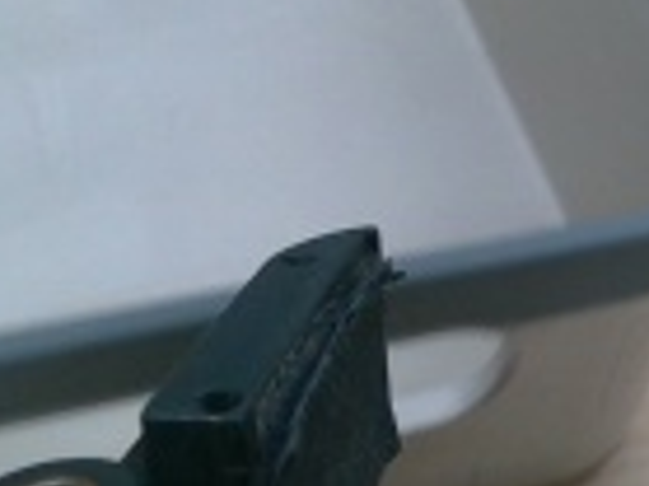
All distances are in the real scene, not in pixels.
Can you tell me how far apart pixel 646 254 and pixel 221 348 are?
0.254ft

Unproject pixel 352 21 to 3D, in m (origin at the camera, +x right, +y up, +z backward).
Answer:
(0.010, 0.068, -0.318)

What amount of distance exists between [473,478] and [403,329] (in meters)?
0.069

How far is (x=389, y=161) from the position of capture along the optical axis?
0.909ft

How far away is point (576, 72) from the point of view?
0.764ft

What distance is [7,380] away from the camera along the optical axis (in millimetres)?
130

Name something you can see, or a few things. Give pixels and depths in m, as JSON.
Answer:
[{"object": "bin", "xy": [109, 151], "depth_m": 0.287}]

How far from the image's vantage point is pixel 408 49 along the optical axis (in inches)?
12.11

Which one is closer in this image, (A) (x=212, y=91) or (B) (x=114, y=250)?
(B) (x=114, y=250)

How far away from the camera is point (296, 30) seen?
0.317 meters

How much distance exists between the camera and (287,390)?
0.077 m

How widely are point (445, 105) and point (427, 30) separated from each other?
0.118 ft

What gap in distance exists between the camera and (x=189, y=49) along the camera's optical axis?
1.026 feet

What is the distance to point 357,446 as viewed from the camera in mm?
91

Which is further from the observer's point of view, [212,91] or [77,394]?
[212,91]

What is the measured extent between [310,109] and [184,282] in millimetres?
66

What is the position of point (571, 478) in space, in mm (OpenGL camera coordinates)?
(53, -51, -211)
